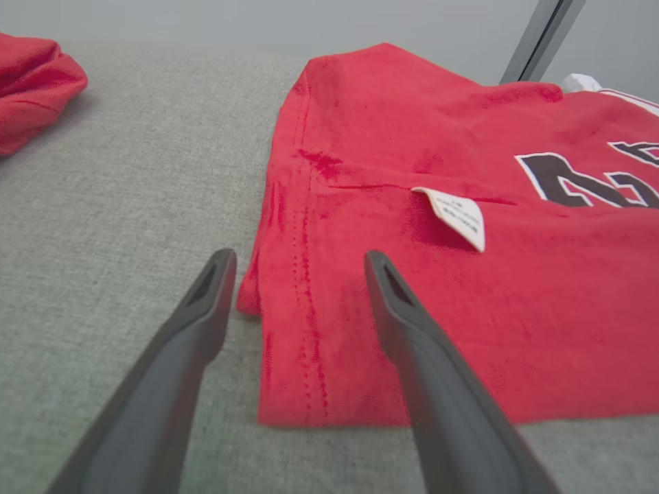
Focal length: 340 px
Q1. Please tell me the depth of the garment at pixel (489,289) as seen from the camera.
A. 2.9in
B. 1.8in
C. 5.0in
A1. C.

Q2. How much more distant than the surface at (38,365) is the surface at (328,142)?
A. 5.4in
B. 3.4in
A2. B.

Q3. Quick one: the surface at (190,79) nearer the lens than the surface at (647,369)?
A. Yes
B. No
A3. B.

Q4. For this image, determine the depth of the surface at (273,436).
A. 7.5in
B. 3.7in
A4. B.

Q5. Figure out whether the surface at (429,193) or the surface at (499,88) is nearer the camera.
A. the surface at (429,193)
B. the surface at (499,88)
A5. A.

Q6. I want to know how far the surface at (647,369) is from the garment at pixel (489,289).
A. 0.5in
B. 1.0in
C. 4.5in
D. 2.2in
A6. D.

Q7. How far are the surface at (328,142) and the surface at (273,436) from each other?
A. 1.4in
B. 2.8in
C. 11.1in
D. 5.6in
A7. D.

